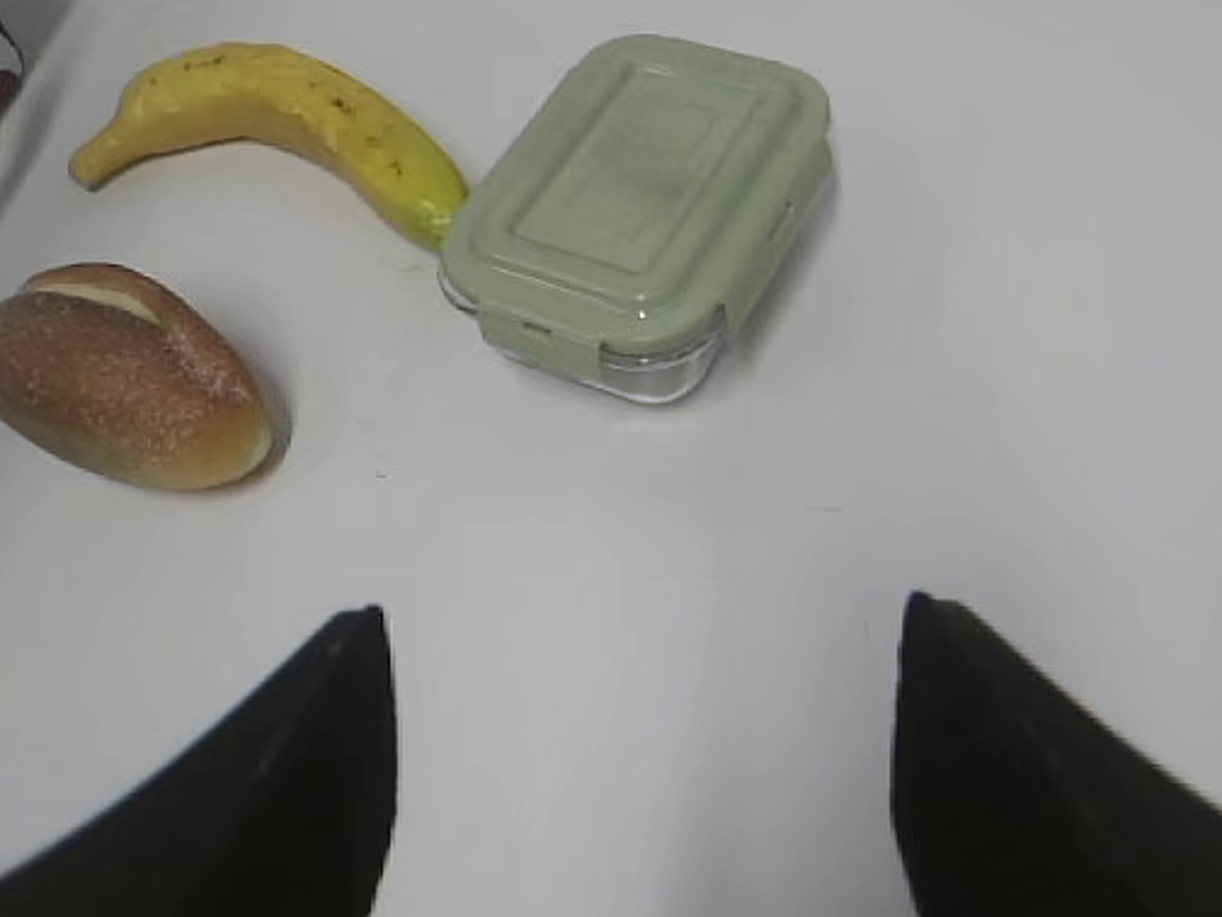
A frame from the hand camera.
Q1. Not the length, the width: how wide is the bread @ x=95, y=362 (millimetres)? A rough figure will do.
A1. ~63 millimetres

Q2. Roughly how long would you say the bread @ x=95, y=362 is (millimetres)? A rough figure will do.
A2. ~94 millimetres

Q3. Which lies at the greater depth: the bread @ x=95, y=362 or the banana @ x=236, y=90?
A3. the banana

